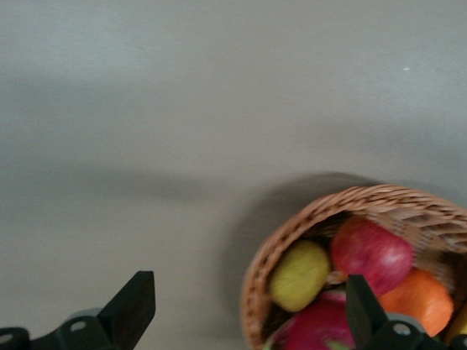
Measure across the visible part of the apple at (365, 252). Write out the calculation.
Real size ≈ 7.0 cm
Edge pixels: (335, 235), (405, 276)
Size in the image = √((405 - 335)² + (276 - 235)²) = 81 px
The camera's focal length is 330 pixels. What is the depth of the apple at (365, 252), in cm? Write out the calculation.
Distance from the camera = focal length · real size / size in the image = 330 · 7.0 / 81 = 28.5 cm
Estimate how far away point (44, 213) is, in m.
0.342
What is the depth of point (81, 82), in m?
0.311
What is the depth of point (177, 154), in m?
0.332
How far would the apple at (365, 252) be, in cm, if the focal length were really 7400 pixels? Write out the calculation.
Distance from the camera = focal length · real size / size in the image = 7400 · 7.0 / 81 = 639.5 cm
